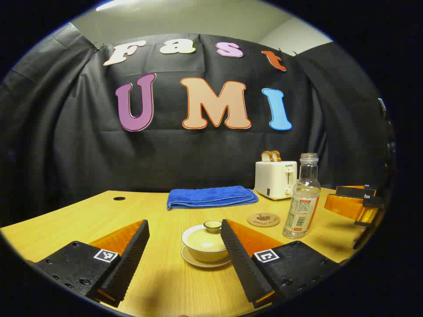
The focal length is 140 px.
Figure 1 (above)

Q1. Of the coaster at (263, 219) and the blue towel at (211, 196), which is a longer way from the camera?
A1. the blue towel

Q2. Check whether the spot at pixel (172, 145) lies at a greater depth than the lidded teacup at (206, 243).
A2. yep

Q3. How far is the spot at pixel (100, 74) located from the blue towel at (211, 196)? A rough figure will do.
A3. around 38 in

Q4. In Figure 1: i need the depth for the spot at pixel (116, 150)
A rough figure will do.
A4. around 22 in

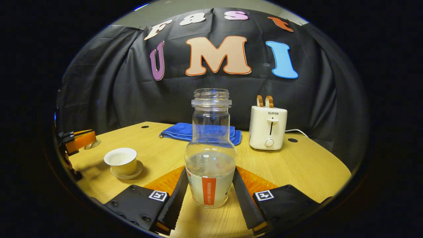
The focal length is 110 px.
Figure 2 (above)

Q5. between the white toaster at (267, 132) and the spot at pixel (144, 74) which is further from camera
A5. the spot at pixel (144, 74)

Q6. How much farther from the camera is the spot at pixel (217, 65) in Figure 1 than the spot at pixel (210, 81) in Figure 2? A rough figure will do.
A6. 5 in

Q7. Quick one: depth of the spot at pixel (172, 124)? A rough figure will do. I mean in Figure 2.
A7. around 26 in

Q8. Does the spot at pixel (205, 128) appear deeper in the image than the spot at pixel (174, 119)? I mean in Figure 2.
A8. nope

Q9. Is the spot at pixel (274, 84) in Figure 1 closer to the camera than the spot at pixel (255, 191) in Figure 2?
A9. nope

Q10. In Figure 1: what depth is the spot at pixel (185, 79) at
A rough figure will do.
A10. around 23 in

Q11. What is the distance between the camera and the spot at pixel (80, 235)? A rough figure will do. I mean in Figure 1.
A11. around 6 in

